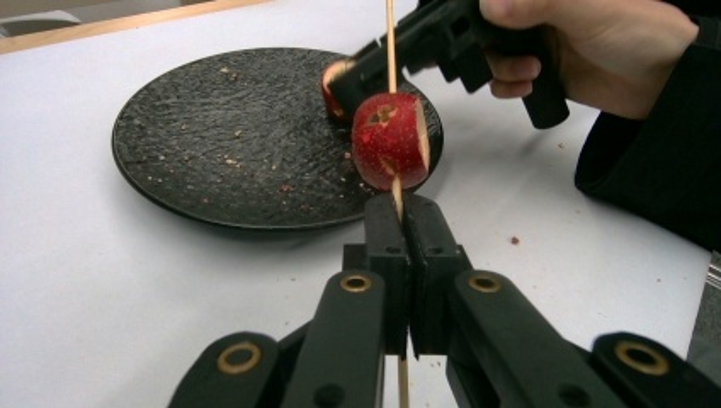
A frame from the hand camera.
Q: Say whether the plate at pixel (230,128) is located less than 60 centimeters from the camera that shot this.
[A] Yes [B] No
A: A
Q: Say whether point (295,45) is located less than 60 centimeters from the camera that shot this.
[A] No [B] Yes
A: B
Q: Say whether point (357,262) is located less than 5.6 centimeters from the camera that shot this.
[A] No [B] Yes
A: A
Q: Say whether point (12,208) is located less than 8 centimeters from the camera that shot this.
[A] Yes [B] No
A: B
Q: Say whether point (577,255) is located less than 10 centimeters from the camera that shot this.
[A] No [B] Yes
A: A
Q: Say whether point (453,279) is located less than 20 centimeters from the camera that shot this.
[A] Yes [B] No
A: A
